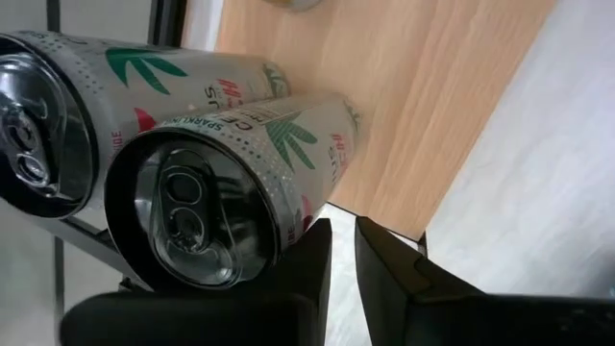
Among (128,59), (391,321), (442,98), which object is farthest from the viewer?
(442,98)

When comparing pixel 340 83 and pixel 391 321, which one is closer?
pixel 391 321

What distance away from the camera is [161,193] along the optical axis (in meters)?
0.088

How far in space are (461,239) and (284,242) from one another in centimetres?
22.9

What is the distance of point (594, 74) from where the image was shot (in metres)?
0.206

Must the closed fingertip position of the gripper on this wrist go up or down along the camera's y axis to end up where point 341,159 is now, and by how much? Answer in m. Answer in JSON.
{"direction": "up", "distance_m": 0.028}

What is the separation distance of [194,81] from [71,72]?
45 mm

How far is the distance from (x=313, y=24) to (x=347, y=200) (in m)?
0.125

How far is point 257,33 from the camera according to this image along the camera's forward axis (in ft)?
0.702

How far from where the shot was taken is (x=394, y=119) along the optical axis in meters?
0.208

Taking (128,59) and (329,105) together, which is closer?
(128,59)

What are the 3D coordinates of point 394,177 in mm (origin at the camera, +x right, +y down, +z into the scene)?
(60, 1, 220)

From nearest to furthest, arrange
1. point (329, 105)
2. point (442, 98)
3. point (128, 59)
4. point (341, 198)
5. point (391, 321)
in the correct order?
point (391, 321)
point (128, 59)
point (329, 105)
point (442, 98)
point (341, 198)

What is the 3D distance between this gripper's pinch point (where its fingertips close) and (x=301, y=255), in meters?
0.037

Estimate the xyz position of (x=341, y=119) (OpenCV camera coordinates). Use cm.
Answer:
(1.7, -3.1, 17.3)

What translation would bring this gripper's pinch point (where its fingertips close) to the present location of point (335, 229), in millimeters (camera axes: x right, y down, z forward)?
(14, 31, 186)

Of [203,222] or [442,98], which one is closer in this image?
[203,222]

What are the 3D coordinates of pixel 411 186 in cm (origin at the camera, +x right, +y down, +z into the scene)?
(7.1, 0.8, 21.8)

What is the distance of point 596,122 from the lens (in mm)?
214

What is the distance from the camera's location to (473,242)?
0.264m

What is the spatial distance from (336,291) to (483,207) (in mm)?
163

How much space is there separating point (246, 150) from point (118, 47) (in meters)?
0.061

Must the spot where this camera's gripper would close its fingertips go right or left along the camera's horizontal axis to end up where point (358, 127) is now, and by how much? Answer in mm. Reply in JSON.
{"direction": "right", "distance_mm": 23}

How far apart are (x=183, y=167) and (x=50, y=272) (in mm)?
2316

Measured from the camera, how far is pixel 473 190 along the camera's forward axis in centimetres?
25.1

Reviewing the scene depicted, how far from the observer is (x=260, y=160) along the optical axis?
0.084 metres

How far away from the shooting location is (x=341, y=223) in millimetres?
291
